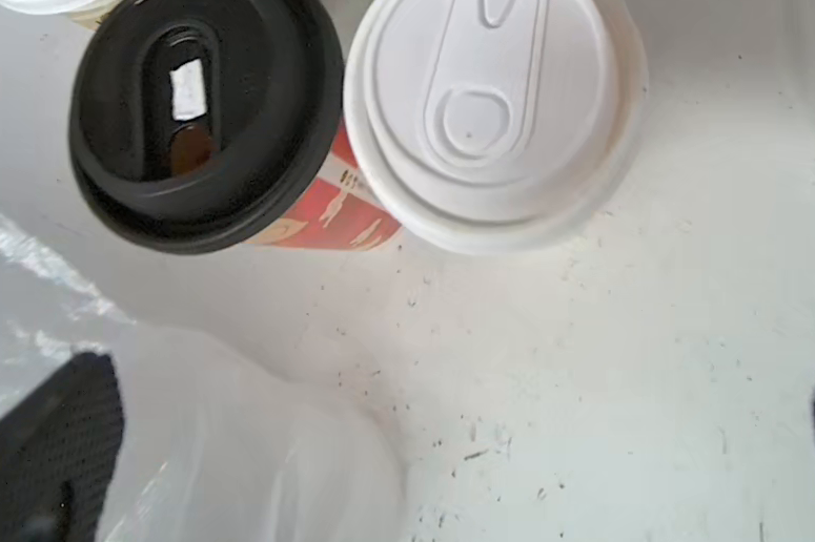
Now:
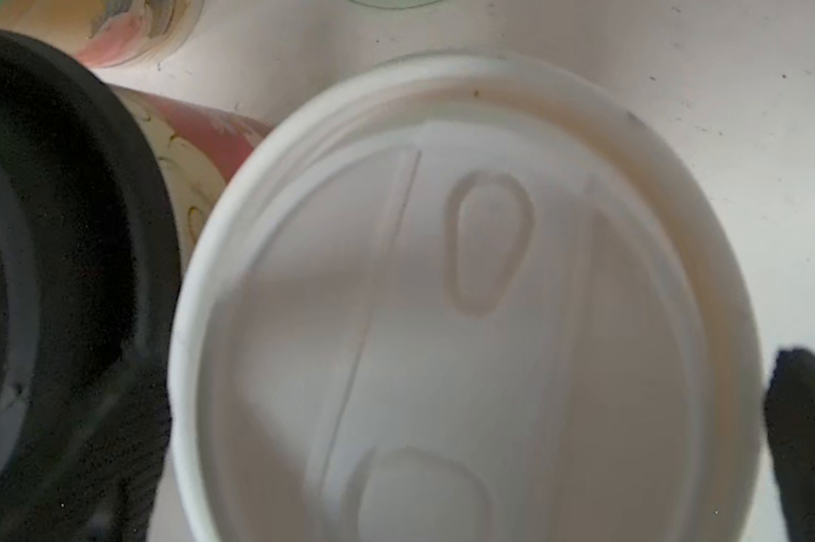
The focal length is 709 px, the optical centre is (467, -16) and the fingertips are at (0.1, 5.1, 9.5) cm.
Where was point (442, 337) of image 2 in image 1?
[478, 39]
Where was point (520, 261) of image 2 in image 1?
[514, 3]
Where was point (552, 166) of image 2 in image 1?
out of view
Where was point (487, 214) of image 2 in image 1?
out of view
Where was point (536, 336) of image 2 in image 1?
[524, 33]
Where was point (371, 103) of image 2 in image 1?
out of view
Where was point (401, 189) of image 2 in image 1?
out of view
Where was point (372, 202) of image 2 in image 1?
out of view
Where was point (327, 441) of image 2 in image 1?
[426, 90]
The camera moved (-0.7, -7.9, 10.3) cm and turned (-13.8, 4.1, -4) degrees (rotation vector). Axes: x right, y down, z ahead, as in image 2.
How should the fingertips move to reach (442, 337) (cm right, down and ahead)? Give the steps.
Match in image 1: (478, 39)
Lens distortion: small
With the camera's turn undone = (478, 39) rotated by (13.8, -4.1, 4) degrees = (429, -134)
Parallax in y = -134 − 337 = -471 px
Pixels from centre = -134 − (-16) = -118 px
Depth = (focal length × move down − pixels from centre × move ahead) / parallax = (709 × (-7.9) − (-118) × 10.3) / (-471) = (-5601.1 − (-1215.4)) / (-471) = -4385.7 / (-471) = 9.3 cm
Right of the camera ≈ -0.3 cm
Down from the camera ≈ 4.3 cm
Offset = (right, down, depth) − fingertips = (-0.3, 4.3, 9.3) − (0.1, 5.1, 9.5) = (-0.4, -0.8, -0.2) cm
Would the fingertips close on that exact spot? yes
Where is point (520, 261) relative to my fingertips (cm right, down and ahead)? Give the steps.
Match in image 1: (514, 3)
Lens distortion: small
With the camera's turn undone = (514, 3) rotated by (13.8, -4.1, 4) degrees = (468, -168)
Parallax in y = -168 − 261 = -429 px
Pixels from centre = -168 − (-16) = -152 px
Depth = (focal length × move down − pixels from centre × move ahead) / parallax = (709 × (-7.9) − (-152) × 10.3) / (-429) = (-5601.1 − (-1565.6)) / (-429) = -4035.5 / (-429) = 9.4 cm
Right of the camera ≈ 0.7 cm
Down from the camera ≈ 3.4 cm
Offset = (right, down, depth) − fingertips = (0.7, 3.4, 9.4) − (0.1, 5.1, 9.5) = (0.6, -1.7, -0.1) cm
Would the fingertips close on that exact spot? maybe
